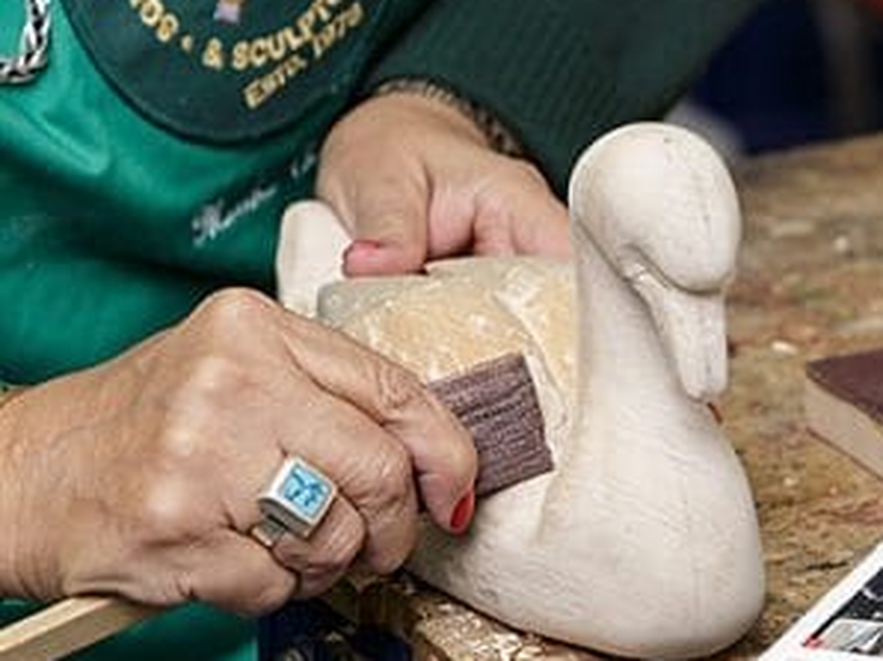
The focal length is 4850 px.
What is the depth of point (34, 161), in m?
1.529
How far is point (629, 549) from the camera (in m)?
1.379
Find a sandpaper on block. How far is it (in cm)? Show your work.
Pixel: (499, 422)
Endpoints: (478, 366), (520, 481)
Span in the image = sqrt((520 - 478)**2 + (481 - 366)**2) = 122 px
Real span ~ 3.6 cm
Distance from the camera = focal length * real span / span in the image = 4850 * 3.6 / 122 = 143.1 cm
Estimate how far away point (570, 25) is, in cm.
170.3
